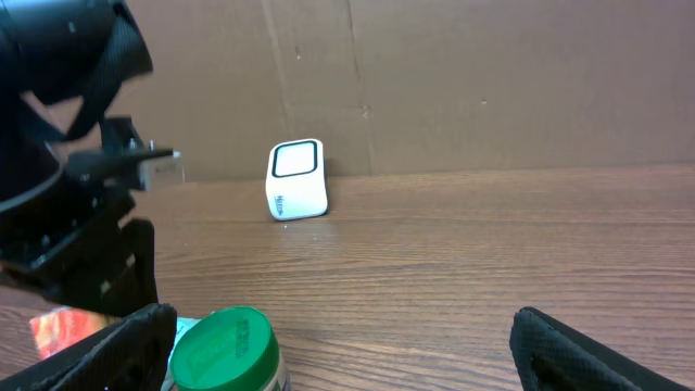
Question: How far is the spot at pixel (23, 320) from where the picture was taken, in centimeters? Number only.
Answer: 42

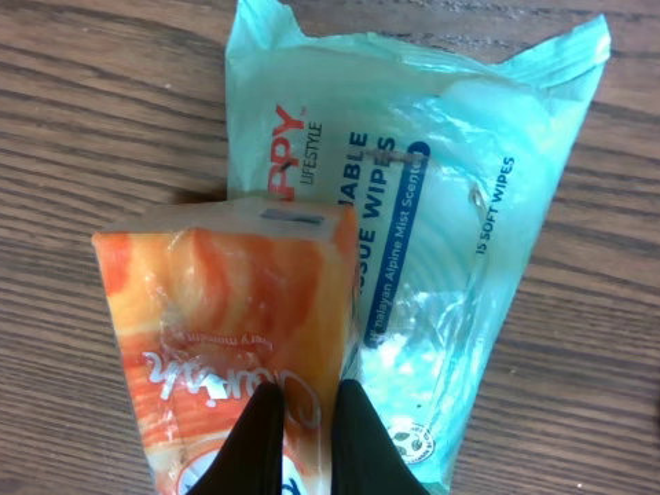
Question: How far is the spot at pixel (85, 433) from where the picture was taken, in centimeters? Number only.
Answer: 15

